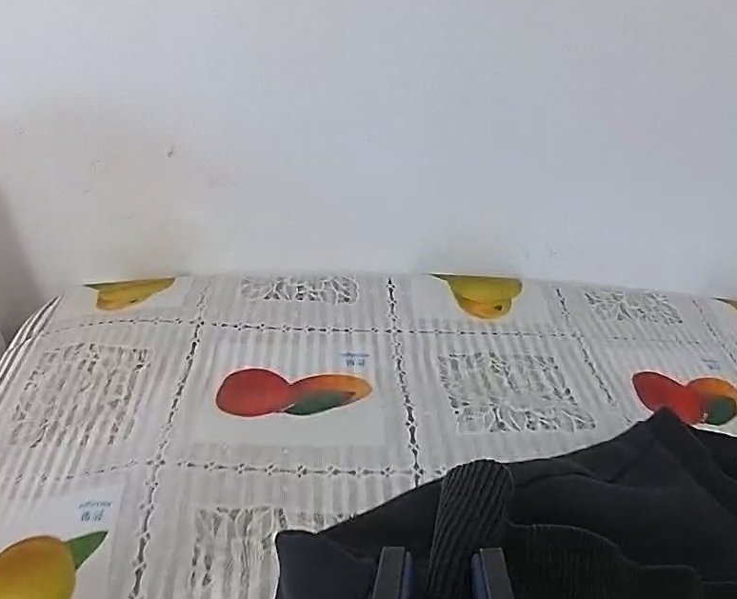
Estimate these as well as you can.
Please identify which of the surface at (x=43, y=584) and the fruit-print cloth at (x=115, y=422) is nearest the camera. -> The surface at (x=43, y=584), by the look of it.
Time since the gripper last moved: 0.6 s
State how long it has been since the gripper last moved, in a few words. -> 0.6 seconds
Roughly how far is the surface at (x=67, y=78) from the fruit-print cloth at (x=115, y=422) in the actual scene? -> Around 23cm, point to point.
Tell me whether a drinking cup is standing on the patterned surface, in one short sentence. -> No, there is no cup on the patterned surface.
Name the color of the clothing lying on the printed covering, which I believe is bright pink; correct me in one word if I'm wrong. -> Black
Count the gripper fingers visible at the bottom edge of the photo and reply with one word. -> Two
